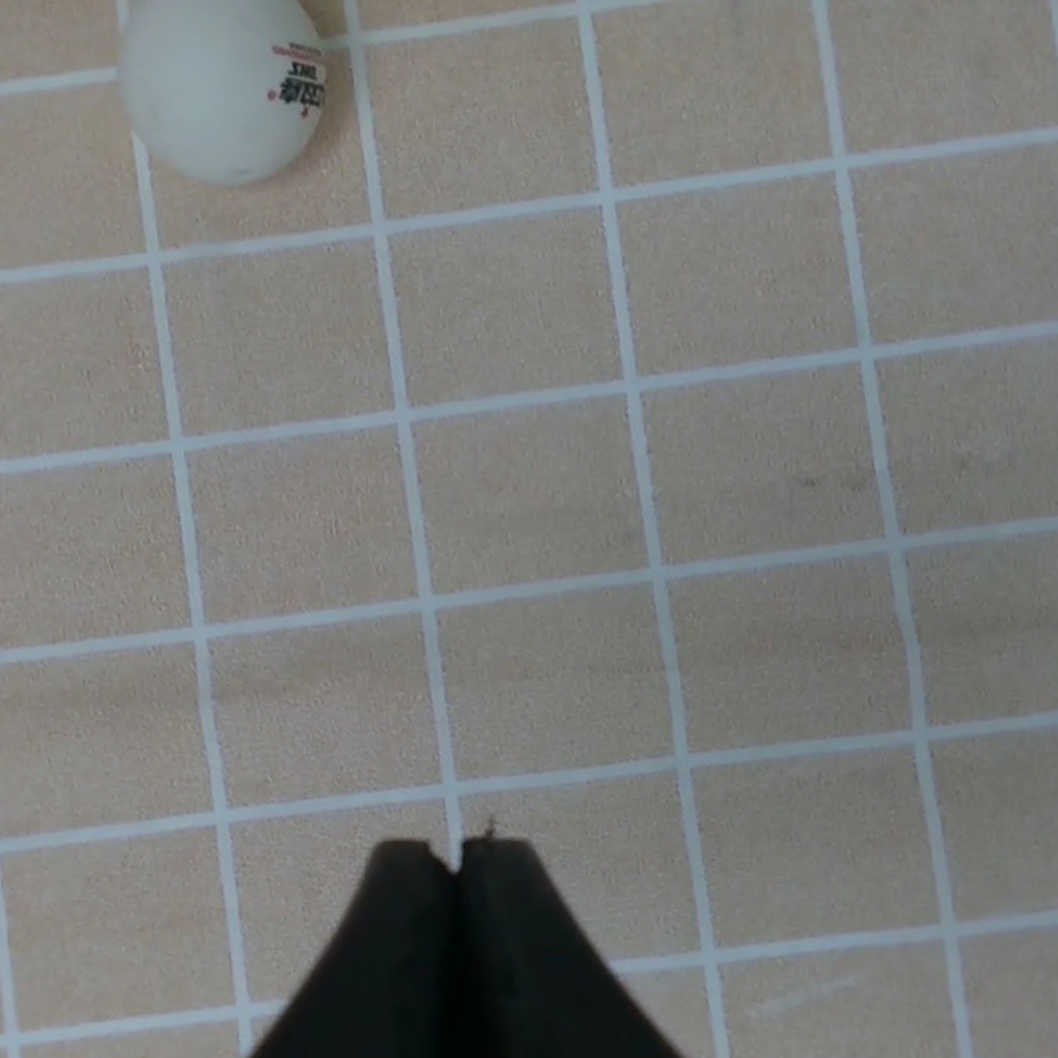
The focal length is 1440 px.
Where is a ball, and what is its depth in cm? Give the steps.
Pixel: (220, 58)
Edges: (121, 92), (325, 92)
Span in pixels = 325 - 121 = 204 px
Real span ~ 3.9 cm
Depth = focal length * real span / span in pixels = 1440 * 3.9 / 204 = 27.5 cm
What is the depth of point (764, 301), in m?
0.297
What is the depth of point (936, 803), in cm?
29.1
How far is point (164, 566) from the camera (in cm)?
29.9
